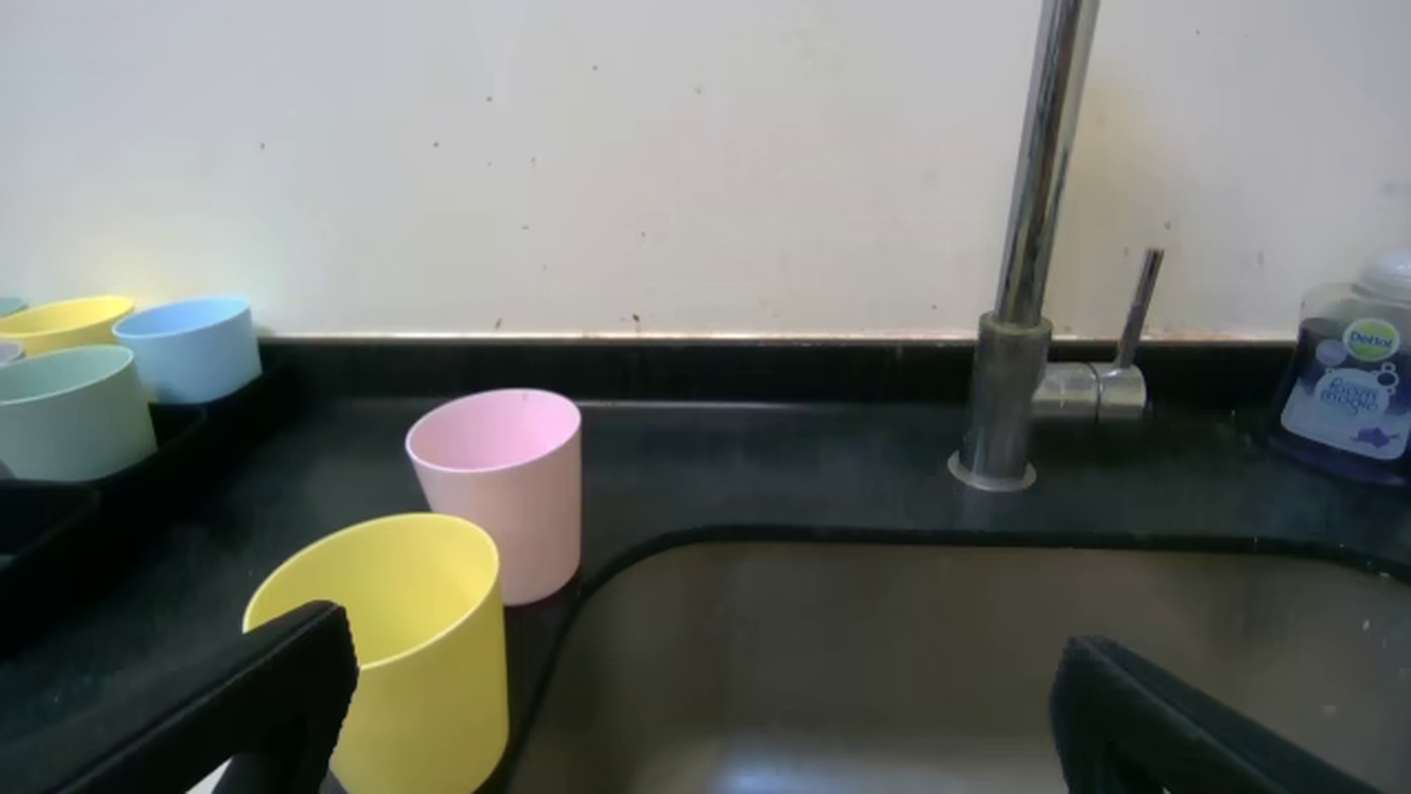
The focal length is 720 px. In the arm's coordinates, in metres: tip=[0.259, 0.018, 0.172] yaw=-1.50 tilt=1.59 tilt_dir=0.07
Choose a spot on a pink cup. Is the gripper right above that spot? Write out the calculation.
Pink cup: pixel (503, 486)
Where the gripper would land: below the picture
Offset right in the picture ≈ -0.092 m
Offset up in the picture ≈ 0.178 m
Picture right, in the arm's axes = (cos(yaw), sin(yaw)) = (cos(-1.50), sin(-1.50)) = (0.071, -0.997)
Picture up, in the arm's axes = (-sin(yaw), cos(yaw)) = (0.997, 0.071)
Move = offset right × picture right + offset up × picture up = -0.092 × (0.071, -0.997) + 0.178 × (0.997, 0.071) = (0.171, 0.104) m
Target = tip + move = (0.259, 0.018) + (0.171, 0.104) = (0.430, 0.122) m
Distance to move = √(0.171² + 0.104²) = 0.200 m
Lined up (within 0.02 m)? 0.200 ≥ 0.02, so no
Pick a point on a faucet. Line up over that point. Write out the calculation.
Faucet: pixel (1026, 245)
Where the gripper would land: below the picture
Offset right in the picture ≈ 0.157 m
Offset up in the picture ≈ 0.293 m
Picture right, in the arm's axes = (cos(yaw), sin(yaw)) = (cos(-1.50), sin(-1.50)) = (0.071, -0.997)
Picture up, in the arm's axes = (-sin(yaw), cos(yaw)) = (0.997, 0.071)
Move = offset right × picture right + offset up × picture up = 0.157 × (0.071, -0.997) + 0.293 × (0.997, 0.071) = (0.303, -0.136) m
Target = tip + move = (0.259, 0.018) + (0.303, -0.136) = (0.562, -0.118) m
Distance to move = √(0.303² + (-0.136)²) = 0.332 m
Lined up already (within 0.02 m)? 0.332 ≥ 0.02, so no
